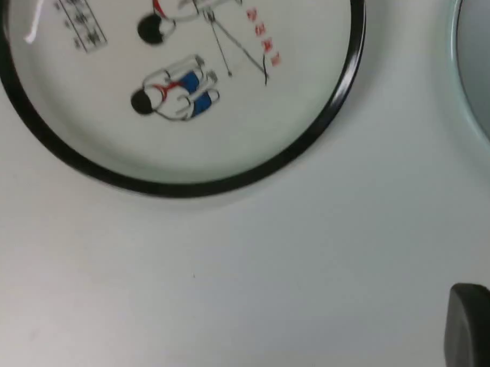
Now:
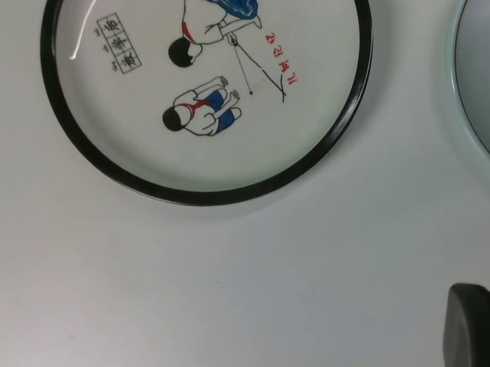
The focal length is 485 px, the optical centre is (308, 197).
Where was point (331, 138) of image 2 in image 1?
[319, 125]
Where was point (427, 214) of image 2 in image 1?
[422, 207]
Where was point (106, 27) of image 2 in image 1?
[67, 0]
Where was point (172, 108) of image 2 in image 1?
[142, 90]
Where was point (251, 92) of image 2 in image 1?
[230, 73]
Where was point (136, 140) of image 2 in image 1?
[103, 126]
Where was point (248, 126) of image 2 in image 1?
[227, 110]
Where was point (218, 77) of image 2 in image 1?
[192, 56]
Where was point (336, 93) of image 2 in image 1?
[324, 75]
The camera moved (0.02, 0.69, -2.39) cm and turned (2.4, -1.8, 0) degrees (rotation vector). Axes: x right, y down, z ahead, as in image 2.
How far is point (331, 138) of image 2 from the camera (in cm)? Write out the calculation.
Match in image 1: (319, 125)
Lens distortion: small
Without the rotation = (319, 125) rotated by (-2.4, 1.8, 0) degrees = (334, 146)
Shift in y = 146 - 138 = 8 px, too small to triangulate
Estimated depth ≈ 27.2 cm
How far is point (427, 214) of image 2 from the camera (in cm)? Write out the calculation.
Match in image 1: (422, 207)
Lens distortion: small
Without the rotation = (422, 207) rotated by (-2.4, 1.8, 0) degrees = (438, 228)
Shift in y = 228 - 214 = 14 px
Pixels from centre = 228 - 197 = 31 px
Depth = (focal length × move down - pixels from centre × move ahead) / shift = (485 × 0.69 - 31 × (-2.39)) / 14 = (334.65 - (-74.09)) / 14 = 408.74 / 14 = 29.2 cm
